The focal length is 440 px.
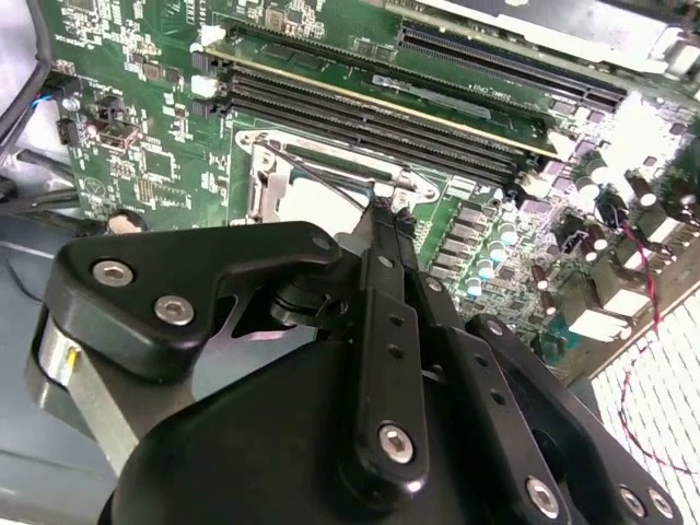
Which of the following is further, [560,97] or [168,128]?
[168,128]

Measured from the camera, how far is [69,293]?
0.067 m

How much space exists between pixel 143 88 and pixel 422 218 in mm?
148

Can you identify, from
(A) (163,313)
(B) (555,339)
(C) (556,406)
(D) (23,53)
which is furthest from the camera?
(B) (555,339)

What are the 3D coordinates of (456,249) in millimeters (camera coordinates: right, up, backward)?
(57, 5, -228)

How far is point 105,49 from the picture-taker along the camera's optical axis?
0.628 ft

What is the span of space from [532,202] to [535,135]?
33 millimetres

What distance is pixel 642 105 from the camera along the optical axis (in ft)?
0.568

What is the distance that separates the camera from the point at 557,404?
0.097 meters

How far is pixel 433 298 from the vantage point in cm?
11.8

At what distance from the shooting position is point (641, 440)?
192 millimetres

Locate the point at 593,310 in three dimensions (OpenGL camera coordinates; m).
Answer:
(0.121, -0.025, -0.213)

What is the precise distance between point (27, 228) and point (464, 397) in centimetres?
32.0

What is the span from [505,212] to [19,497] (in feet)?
0.855

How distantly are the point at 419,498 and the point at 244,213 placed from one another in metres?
0.200

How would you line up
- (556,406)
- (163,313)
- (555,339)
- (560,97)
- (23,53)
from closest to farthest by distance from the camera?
(163,313) → (556,406) → (560,97) → (23,53) → (555,339)

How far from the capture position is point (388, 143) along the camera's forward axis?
0.641 feet

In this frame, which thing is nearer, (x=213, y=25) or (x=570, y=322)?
(x=213, y=25)

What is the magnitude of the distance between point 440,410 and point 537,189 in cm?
13.4

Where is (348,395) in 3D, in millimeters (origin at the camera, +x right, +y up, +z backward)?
(0, -22, -72)

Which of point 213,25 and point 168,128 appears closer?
point 213,25

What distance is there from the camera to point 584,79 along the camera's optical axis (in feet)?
0.532

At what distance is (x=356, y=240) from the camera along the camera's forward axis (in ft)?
0.449
